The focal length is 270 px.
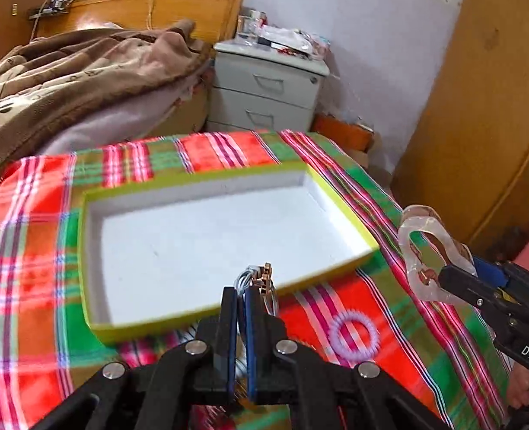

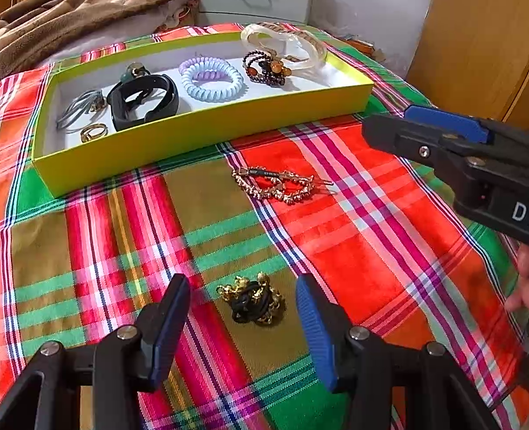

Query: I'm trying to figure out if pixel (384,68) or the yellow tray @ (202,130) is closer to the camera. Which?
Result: The nearer one is the yellow tray @ (202,130).
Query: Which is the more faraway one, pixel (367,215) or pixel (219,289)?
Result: pixel (367,215)
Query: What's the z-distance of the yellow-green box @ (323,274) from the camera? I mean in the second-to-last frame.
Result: Around 9.3 in.
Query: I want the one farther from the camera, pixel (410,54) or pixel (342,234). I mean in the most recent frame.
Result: It's pixel (410,54).
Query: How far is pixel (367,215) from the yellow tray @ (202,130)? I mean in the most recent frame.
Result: About 4.7 in apart.
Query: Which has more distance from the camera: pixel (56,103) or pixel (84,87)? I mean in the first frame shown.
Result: Pixel (84,87), by depth.
